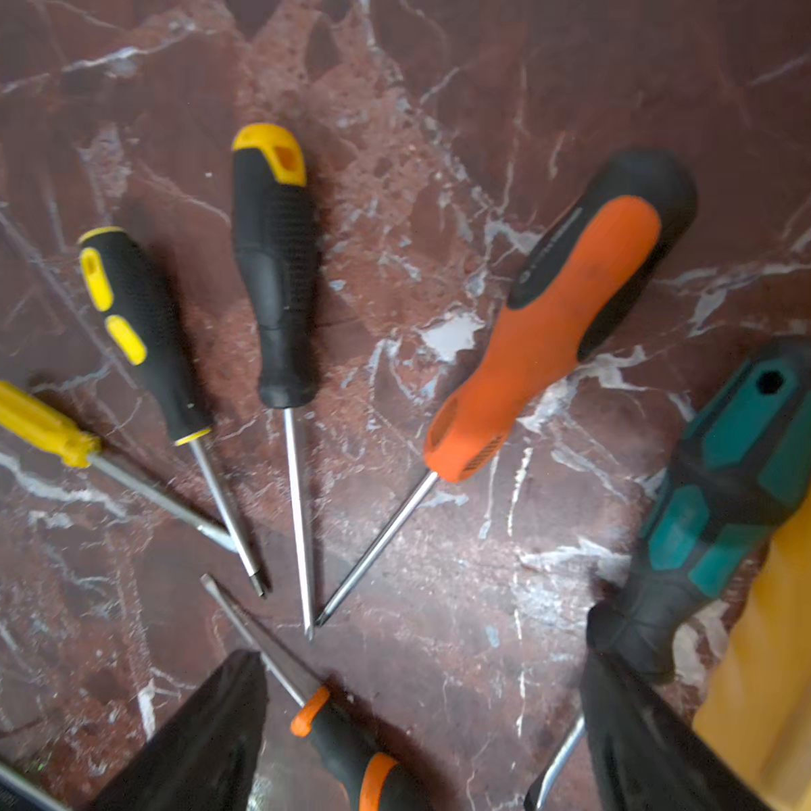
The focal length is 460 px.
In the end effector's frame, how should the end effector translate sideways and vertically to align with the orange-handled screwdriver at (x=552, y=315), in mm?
right by 32, then up by 55

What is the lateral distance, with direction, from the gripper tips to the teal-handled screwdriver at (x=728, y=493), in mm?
right by 76

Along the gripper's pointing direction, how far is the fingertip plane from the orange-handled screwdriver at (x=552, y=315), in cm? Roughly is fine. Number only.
5

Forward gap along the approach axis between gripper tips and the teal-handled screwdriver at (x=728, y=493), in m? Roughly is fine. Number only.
0.03

